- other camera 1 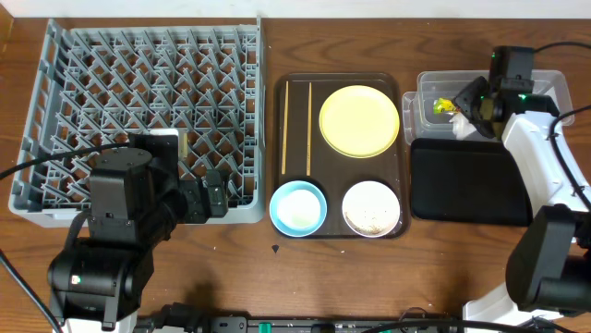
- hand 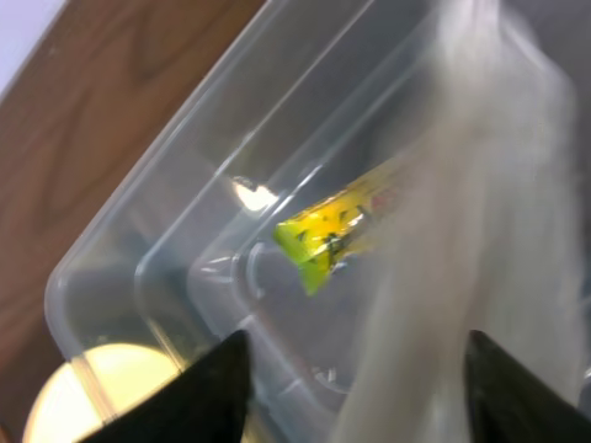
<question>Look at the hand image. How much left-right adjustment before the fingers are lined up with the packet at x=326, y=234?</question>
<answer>left by 0.013 m</answer>
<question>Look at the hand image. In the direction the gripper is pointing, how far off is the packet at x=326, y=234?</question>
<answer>0.095 m</answer>
